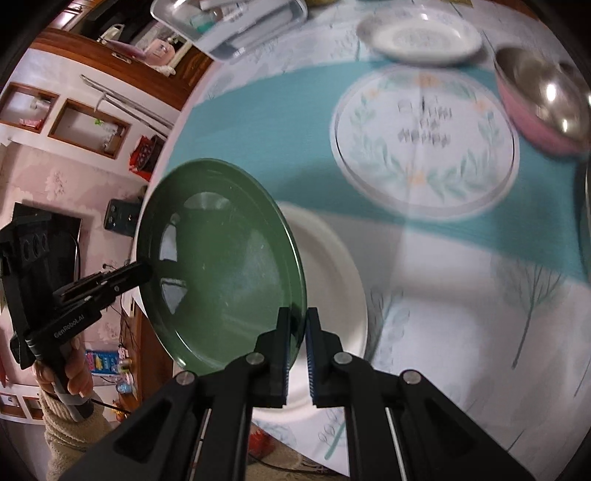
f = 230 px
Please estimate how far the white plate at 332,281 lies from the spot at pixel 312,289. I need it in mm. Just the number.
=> 26
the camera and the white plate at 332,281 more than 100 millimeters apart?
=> yes
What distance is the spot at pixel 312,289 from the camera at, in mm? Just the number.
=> 200
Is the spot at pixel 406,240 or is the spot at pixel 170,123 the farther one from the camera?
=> spot at pixel 170,123
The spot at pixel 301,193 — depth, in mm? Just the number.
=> 223
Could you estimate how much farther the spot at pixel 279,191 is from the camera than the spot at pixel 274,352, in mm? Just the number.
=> 154
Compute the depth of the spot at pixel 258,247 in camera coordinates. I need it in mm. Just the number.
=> 139
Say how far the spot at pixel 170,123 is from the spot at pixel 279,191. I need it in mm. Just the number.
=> 1507
